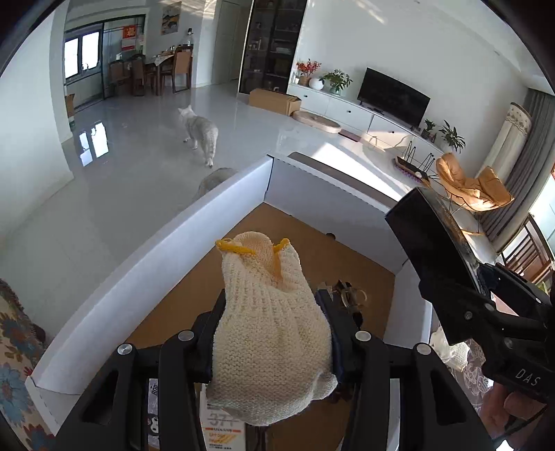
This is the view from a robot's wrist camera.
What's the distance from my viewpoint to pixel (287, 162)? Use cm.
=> 32 cm
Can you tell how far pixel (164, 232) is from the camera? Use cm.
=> 21 cm
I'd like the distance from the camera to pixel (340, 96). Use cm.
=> 221 cm
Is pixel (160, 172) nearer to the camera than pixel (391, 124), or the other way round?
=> pixel (160, 172)
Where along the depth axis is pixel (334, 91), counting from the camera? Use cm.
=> 218 cm
